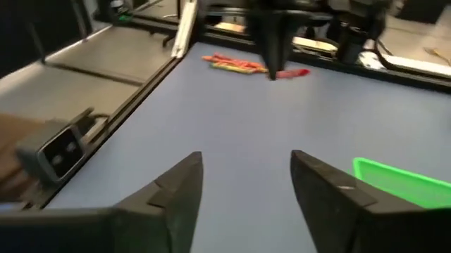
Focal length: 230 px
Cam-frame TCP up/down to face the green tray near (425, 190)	Down
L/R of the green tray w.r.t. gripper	Right
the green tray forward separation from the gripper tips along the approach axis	3.7 inches
